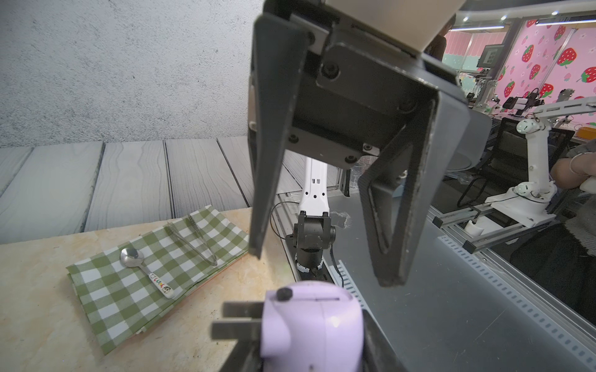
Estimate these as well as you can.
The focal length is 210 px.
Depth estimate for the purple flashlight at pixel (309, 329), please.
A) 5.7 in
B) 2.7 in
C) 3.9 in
B
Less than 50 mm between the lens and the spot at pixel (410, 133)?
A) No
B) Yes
A
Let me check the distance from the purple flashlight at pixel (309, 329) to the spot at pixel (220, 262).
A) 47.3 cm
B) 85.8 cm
A
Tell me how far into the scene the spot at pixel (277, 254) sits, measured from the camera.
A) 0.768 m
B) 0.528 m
B
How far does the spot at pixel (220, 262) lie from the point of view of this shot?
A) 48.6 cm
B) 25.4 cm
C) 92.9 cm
A
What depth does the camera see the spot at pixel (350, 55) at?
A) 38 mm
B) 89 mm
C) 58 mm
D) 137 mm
B
